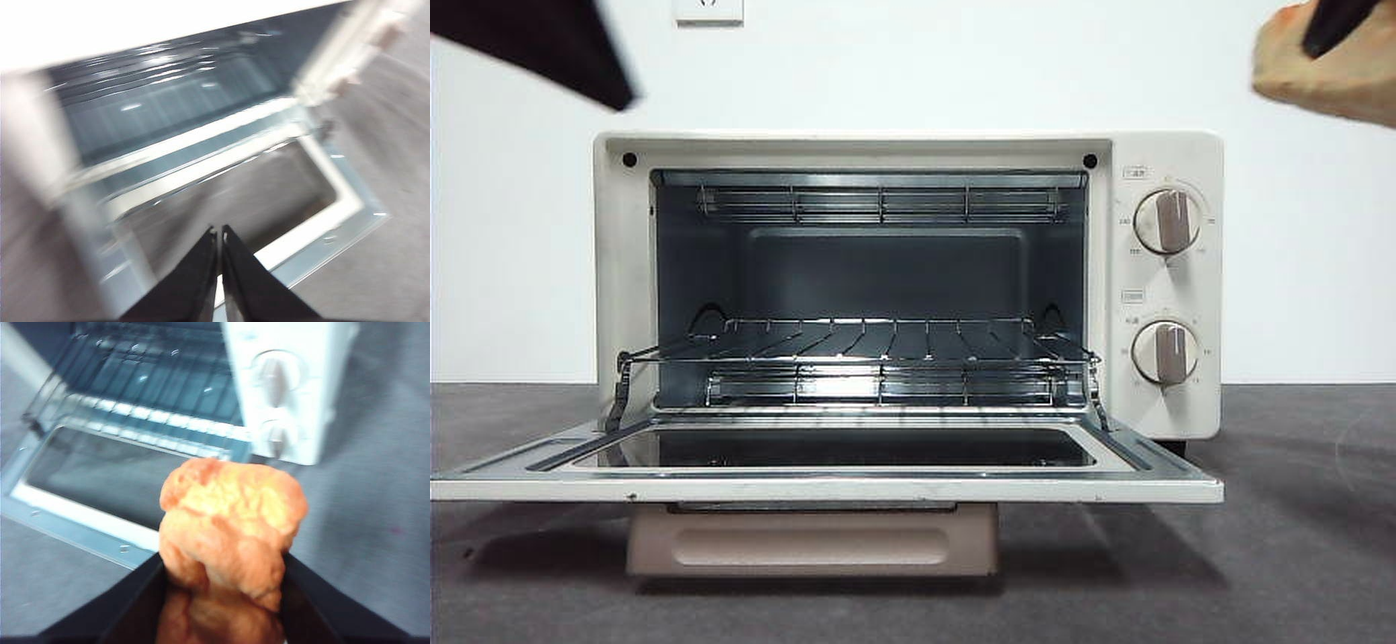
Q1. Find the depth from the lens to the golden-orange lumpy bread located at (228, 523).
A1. 8.8 cm

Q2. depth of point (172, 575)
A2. 9.5 cm

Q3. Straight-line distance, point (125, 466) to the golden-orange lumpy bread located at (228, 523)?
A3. 33.7 cm

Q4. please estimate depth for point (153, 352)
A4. 43.4 cm

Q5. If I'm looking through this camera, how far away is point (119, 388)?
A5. 41.7 cm

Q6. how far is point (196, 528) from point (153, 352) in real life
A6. 41.1 cm

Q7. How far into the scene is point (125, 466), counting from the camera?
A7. 39.8 cm

